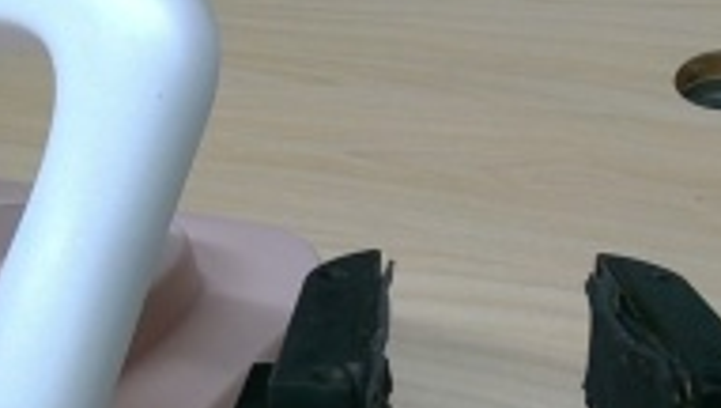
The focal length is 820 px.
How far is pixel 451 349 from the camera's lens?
1.040ft

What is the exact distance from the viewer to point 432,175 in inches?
15.52

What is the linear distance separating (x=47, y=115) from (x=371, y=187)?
23.7 cm

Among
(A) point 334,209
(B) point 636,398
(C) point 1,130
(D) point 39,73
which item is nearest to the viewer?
(B) point 636,398

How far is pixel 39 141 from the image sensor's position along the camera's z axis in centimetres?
50.1

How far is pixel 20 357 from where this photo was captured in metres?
0.121

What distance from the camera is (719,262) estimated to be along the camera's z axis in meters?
0.314

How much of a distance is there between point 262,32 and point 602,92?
0.228 m

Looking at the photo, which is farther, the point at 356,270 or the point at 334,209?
the point at 334,209

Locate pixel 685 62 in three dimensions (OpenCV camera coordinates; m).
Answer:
(0.165, -0.072, 0.411)

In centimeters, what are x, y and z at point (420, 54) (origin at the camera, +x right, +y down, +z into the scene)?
(3.5, -8.4, 47.3)

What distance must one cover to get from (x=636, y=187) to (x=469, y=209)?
0.074 m

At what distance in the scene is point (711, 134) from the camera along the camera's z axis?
36.9 centimetres

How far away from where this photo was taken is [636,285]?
0.299 ft

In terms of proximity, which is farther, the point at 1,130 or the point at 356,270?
the point at 1,130

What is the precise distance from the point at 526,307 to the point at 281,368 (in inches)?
10.17

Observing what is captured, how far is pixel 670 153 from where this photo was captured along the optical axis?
1.201ft

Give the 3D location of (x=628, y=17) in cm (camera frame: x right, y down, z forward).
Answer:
(14.9, -10.3, 45.3)

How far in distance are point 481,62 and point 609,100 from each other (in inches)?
3.15

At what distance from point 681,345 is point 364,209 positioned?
314mm

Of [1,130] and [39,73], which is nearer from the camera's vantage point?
[1,130]

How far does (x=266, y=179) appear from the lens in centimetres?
42.4

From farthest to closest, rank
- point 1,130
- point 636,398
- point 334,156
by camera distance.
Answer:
point 1,130 > point 334,156 > point 636,398
